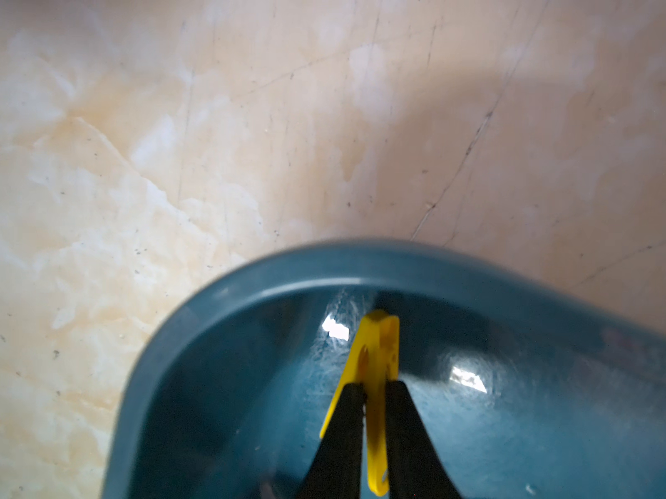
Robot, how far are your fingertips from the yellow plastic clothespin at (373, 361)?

Roughly 1.8cm.

